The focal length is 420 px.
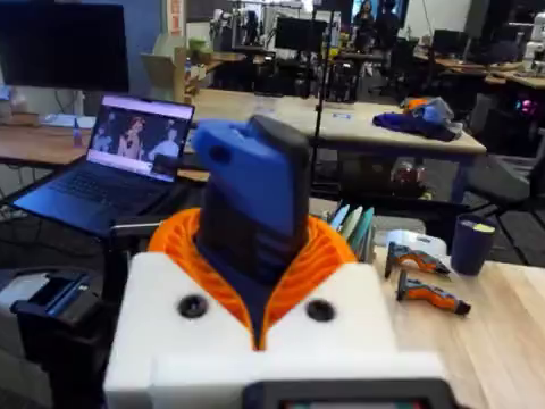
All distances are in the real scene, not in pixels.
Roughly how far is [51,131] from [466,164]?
2.07m

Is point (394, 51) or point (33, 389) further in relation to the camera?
point (394, 51)

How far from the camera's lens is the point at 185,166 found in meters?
1.51

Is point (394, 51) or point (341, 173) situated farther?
point (394, 51)

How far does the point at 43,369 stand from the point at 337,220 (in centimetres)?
57.7

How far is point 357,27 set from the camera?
527.0 cm

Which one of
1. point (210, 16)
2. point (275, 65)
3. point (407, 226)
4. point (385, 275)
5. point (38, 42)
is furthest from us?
point (210, 16)

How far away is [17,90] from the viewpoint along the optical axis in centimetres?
196.6

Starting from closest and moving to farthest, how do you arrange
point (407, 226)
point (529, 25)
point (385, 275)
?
1. point (385, 275)
2. point (407, 226)
3. point (529, 25)

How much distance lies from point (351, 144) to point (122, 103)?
1.49 metres

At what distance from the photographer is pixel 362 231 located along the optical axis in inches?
31.10

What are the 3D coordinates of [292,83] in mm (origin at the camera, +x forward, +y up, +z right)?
(3764, 1099, 177)

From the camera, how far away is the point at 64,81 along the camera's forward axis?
1799 mm

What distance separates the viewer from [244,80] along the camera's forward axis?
13.059 ft

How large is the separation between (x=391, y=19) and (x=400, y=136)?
4073 millimetres

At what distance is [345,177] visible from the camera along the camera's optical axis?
120.73 inches

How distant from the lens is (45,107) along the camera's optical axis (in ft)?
7.85

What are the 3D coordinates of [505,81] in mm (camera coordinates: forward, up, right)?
(5077, 1474, 2775)

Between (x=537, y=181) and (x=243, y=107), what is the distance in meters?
1.85

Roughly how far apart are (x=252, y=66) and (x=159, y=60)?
5.826 feet

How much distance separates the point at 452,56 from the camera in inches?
234.09

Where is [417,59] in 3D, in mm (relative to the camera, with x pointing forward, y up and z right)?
(5928, 2043, 2031)
